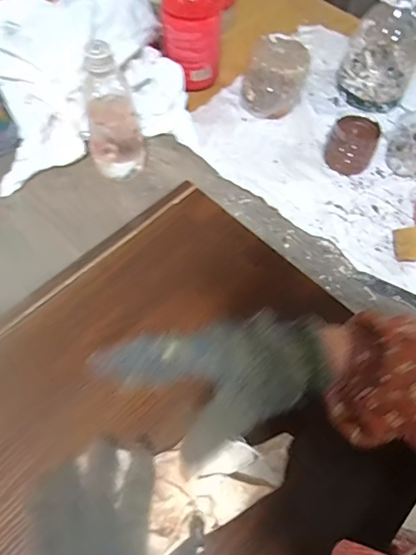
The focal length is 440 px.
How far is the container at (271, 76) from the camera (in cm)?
64.6
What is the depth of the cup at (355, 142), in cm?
60.3
